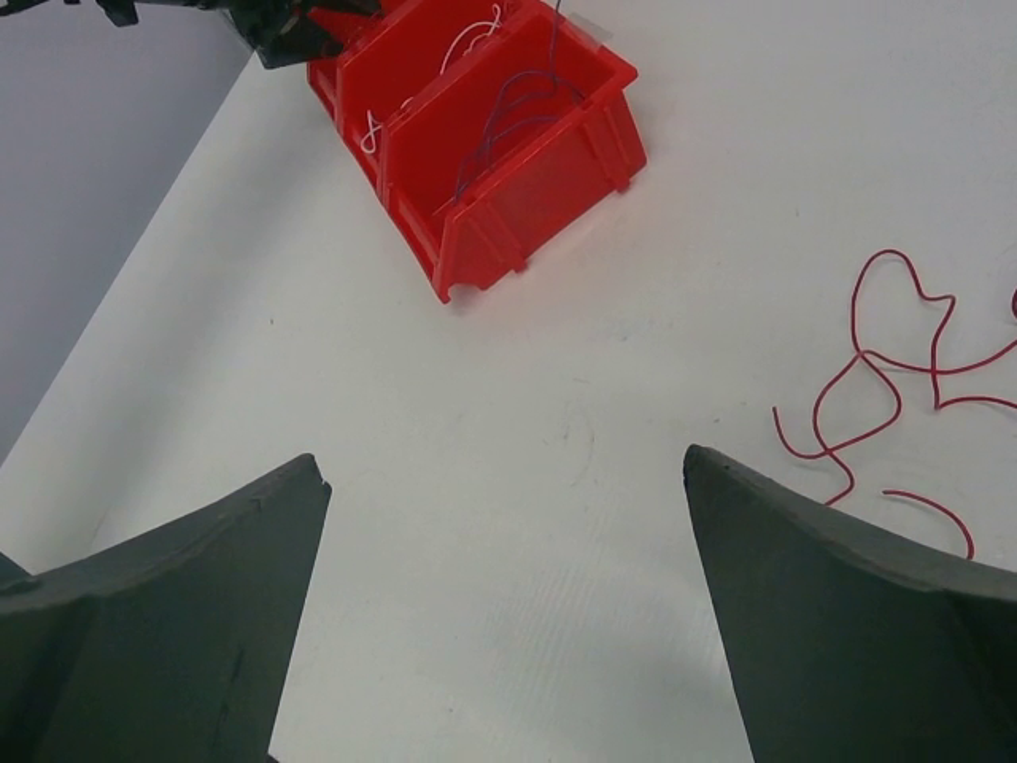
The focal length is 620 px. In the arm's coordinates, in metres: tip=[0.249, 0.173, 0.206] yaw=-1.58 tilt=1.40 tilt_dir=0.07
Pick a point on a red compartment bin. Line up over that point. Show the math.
Red compartment bin: at (482, 115)
Where the gripper would land: (675, 595)
Offset right in the picture ≈ -0.088 m
Offset up in the picture ≈ 0.341 m
Picture right, in the arm's axes = (cos(yaw), sin(yaw)) = (cos(-1.58), sin(-1.58)) = (-0.009, -1.000)
Picture up, in the arm's axes = (-sin(yaw), cos(yaw)) = (1.000, -0.009)
Move = offset right × picture right + offset up × picture up = -0.088 × (-0.009, -1.000) + 0.341 × (1.000, -0.009) = (0.342, 0.085) m
Goal = tip + move = (0.249, 0.173) + (0.342, 0.085) = (0.591, 0.258) m
Distance to move = √(0.342² + 0.085²) = 0.352 m
Lined up before the move (within 0.02 m)? 0.352 ≥ 0.02, so no
